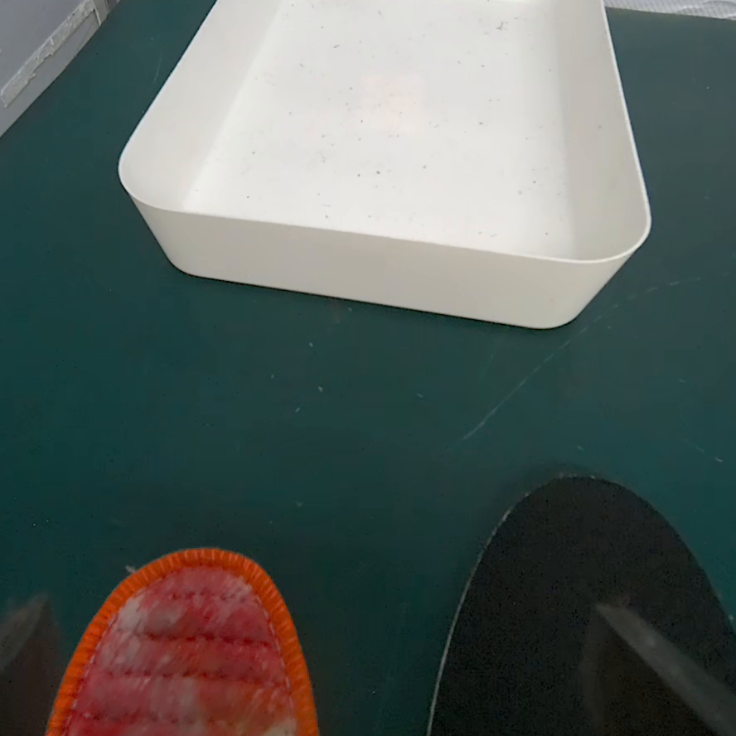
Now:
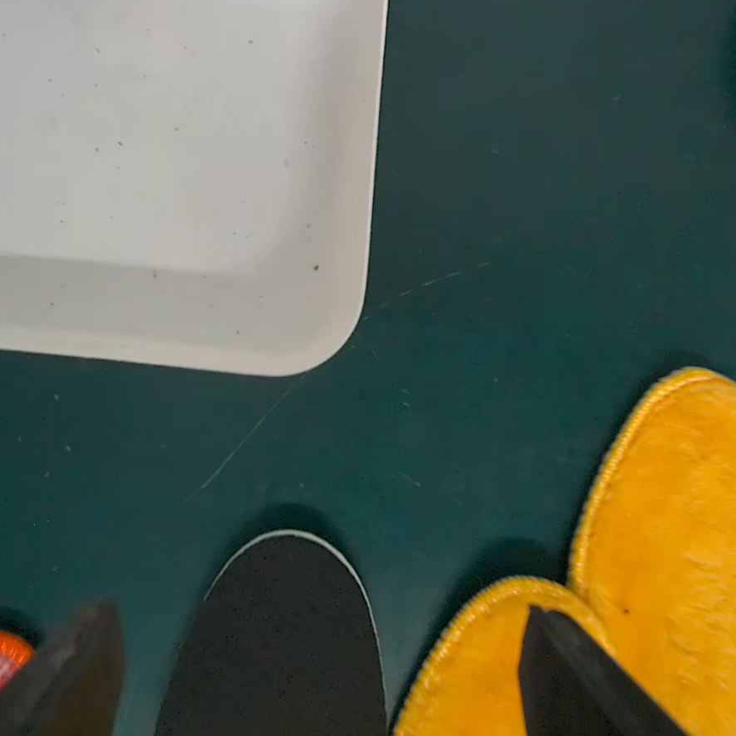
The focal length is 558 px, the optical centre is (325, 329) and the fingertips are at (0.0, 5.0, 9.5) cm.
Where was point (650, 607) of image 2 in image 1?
out of view
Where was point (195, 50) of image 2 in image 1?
[437, 125]
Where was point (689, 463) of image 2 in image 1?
out of view
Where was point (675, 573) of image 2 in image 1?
out of view
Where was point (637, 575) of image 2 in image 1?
out of view
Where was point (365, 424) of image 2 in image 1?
[637, 396]
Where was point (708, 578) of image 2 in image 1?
out of view
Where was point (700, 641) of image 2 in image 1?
out of view
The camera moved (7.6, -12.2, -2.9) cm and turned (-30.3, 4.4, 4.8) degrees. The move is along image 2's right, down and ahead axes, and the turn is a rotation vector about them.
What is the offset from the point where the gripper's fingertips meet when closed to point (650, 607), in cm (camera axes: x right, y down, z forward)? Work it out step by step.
In image 1: out of view, so can't triangulate
Depth by eye: about 19.7 cm
Right of the camera: about 11.5 cm
Down from the camera: about 9.2 cm
From the fingertips = (right, down, depth) - fingertips = (11.5, 9.2, 19.7) - (0.0, 5.0, 9.5) = (11.5, 4.2, 10.2) cm
Between the fingers? no
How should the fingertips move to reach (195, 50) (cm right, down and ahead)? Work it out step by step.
In image 1: (437, 125)
Lens distortion: small
Corrected for the turn = (437, 125) rotated by (30.3, -4.4, -4.8) degrees = (392, -350)
Parallax in y = -350 - 50 = -400 px
Pixels from centre = -350 - 329 = -679 px
Depth = (focal length * move down - pixels from centre * move ahead) / parallax = (558 * (-12.2) - (-679) * (-2.9)) / (-400) = (-6807.6 - 1969.1) / (-400) = -8776.7 / (-400) = 21.9 cm
Right of the camera: about -5.1 cm
Down from the camera: about -10.2 cm
From the fingertips = (right, down, depth) - fingertips = (-5.1, -10.2, 21.9) - (0.0, 5.0, 9.5) = (-5.1, -15.2, 12.4) cm
Between the fingers? no
